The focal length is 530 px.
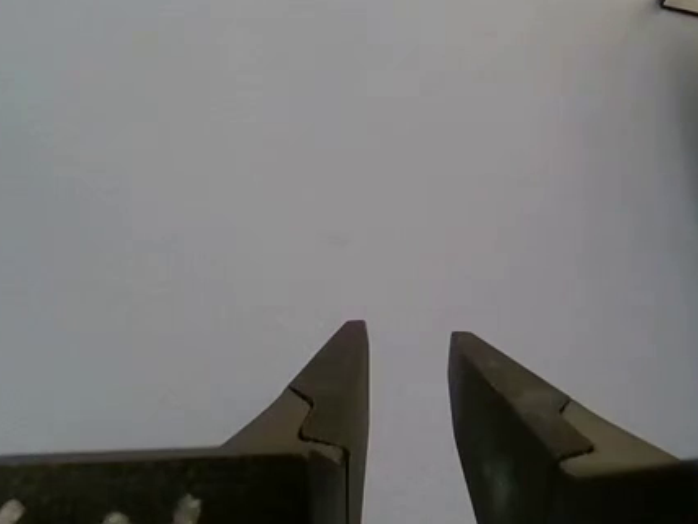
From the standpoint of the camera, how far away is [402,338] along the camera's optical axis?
0.180 meters

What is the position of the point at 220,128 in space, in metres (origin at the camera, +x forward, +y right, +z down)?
(0.209, -0.050, -0.053)

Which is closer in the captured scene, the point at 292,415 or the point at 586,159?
the point at 292,415

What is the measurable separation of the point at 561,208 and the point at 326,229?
0.098 metres

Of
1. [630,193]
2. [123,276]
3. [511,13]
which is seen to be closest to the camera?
[123,276]

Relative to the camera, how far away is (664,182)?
0.745 ft

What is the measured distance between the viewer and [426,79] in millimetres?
236

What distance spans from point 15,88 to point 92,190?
5.6 centimetres

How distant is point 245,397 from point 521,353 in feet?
0.313

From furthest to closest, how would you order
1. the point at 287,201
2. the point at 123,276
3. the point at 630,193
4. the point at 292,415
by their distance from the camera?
1. the point at 630,193
2. the point at 287,201
3. the point at 123,276
4. the point at 292,415

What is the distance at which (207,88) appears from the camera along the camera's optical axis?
0.217 metres

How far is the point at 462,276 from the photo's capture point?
0.636 feet

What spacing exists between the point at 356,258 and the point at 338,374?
11.4 cm

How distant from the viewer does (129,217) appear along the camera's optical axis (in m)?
0.188

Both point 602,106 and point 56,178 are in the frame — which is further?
point 602,106

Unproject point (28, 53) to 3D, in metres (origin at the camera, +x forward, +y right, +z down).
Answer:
(0.212, -0.127, -0.083)

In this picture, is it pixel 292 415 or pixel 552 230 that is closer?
pixel 292 415

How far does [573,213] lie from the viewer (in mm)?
213

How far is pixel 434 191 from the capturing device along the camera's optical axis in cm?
21.0

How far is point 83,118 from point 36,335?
3.36 inches

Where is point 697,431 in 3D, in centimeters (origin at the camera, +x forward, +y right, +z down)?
(17.8, 12.2, 6.0)

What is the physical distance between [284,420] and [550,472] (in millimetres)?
34

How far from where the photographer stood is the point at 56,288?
173mm
